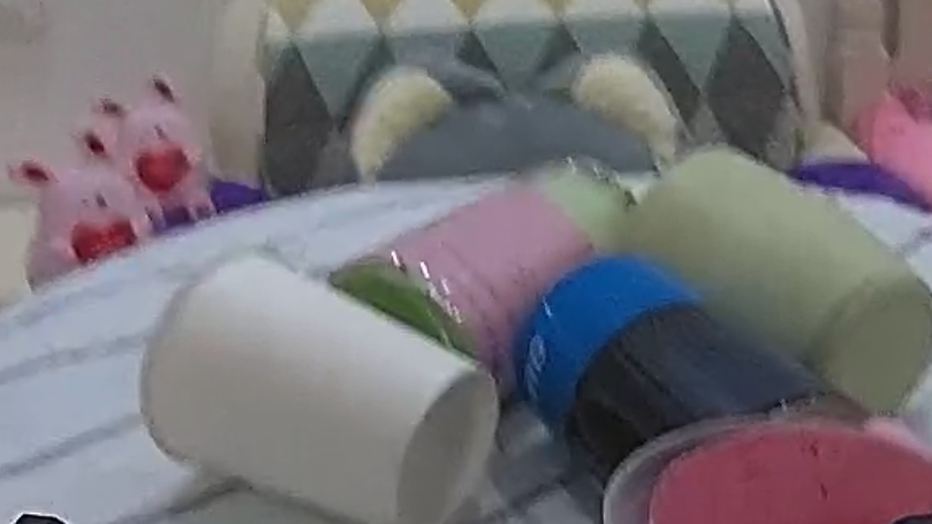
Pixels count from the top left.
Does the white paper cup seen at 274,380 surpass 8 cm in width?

No.

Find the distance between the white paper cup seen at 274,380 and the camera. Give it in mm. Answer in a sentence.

Measured from the camera, the white paper cup seen at 274,380 is 267 mm away.

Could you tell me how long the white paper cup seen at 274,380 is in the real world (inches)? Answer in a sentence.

The true length of the white paper cup seen at 274,380, not its pixel size, is 4.1 in.

